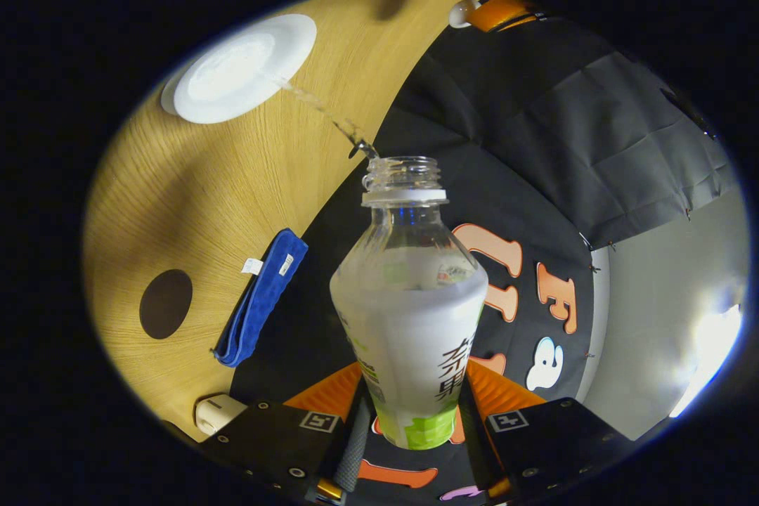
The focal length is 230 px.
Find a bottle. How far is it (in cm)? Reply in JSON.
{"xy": [408, 282], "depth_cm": 6.6}
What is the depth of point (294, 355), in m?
0.41
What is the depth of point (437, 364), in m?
0.07
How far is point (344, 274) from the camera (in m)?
0.07
